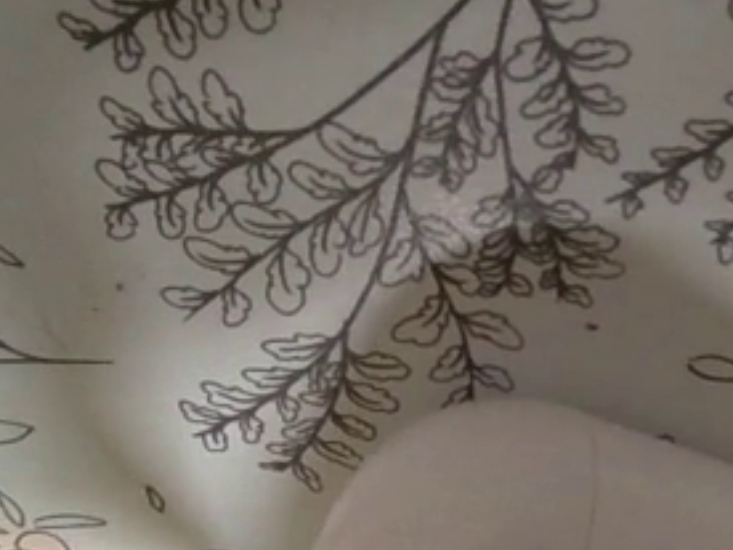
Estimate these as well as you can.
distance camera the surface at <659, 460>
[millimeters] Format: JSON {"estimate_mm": 77}
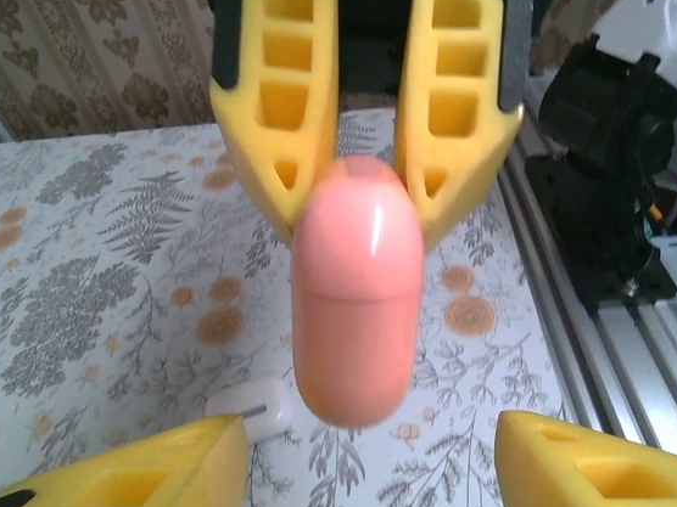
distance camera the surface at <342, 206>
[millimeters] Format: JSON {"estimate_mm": 71}
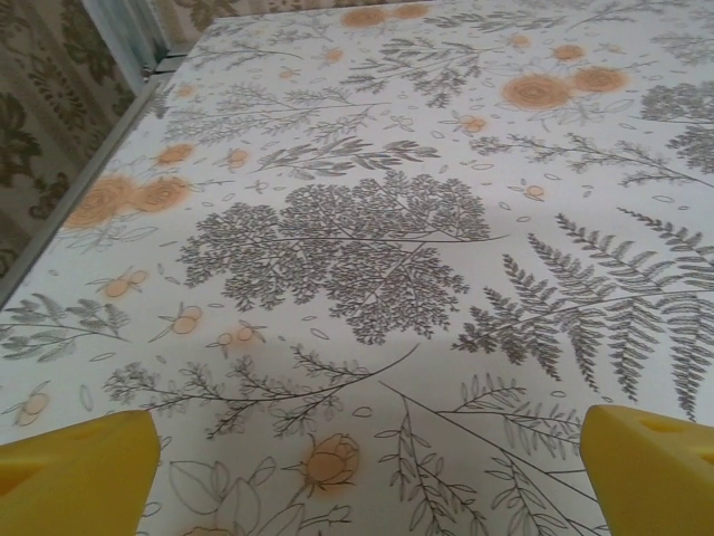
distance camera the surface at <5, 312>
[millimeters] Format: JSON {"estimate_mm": 216}
